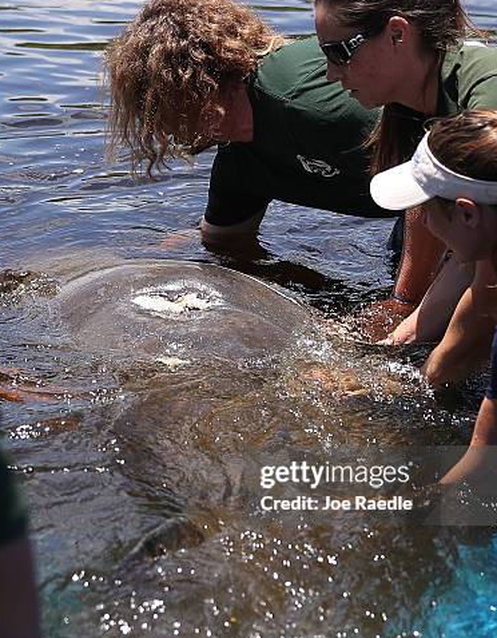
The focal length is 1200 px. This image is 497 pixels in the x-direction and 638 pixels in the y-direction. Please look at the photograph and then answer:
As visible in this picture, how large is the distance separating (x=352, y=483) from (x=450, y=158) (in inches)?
38.8

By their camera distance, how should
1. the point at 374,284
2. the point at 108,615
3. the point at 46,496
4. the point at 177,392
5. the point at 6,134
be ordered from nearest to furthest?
the point at 108,615 → the point at 46,496 → the point at 177,392 → the point at 374,284 → the point at 6,134

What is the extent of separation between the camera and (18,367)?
14.1 ft

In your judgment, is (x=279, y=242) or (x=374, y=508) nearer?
(x=374, y=508)

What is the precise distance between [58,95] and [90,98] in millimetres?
208

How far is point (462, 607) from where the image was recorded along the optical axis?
2915mm

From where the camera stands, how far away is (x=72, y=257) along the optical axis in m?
5.59

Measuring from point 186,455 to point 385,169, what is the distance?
1346 mm

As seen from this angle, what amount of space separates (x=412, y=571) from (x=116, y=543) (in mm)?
766

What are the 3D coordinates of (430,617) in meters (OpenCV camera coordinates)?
(0.44, 0.72, 2.87)

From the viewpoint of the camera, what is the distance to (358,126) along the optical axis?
463 cm

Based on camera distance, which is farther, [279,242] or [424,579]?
[279,242]

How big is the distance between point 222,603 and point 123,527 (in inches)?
16.2

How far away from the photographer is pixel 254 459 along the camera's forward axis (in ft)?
11.8

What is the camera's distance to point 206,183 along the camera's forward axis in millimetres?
6704

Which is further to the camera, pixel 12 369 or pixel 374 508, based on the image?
pixel 12 369

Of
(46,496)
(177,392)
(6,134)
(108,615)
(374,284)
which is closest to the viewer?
(108,615)

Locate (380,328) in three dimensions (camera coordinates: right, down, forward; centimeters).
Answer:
(52, 4, 470)

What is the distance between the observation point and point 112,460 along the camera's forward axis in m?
3.54

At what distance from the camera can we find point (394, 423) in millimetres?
3865

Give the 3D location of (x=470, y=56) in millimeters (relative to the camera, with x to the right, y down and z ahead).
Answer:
(740, -871, 4000)

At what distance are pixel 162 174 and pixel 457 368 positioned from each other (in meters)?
3.27

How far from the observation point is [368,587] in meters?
2.99
